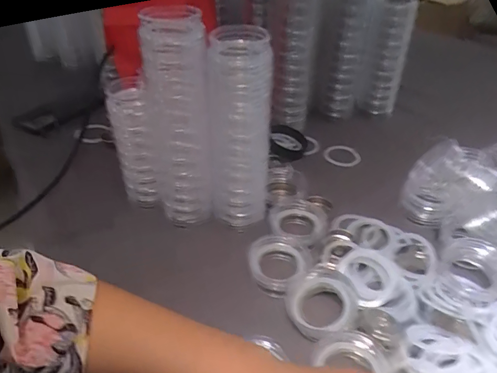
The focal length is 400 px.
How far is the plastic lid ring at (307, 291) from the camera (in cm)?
39.7
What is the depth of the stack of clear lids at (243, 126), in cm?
46.3
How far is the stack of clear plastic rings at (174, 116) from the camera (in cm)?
45.1
